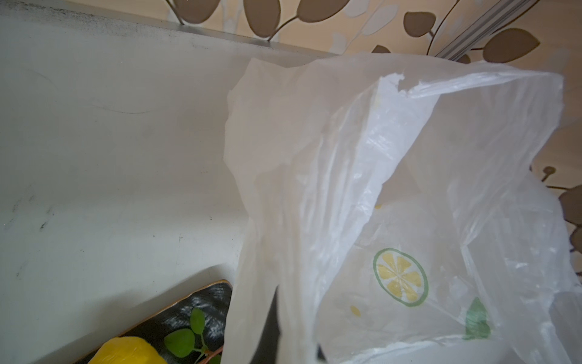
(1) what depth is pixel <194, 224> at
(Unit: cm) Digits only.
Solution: 26.0
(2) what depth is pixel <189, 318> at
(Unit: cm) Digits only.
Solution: 21.8
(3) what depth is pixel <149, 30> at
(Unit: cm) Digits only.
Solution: 31.3
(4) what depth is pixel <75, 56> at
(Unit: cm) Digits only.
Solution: 26.3
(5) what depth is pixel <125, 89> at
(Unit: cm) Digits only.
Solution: 27.5
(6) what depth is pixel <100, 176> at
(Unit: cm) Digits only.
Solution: 23.7
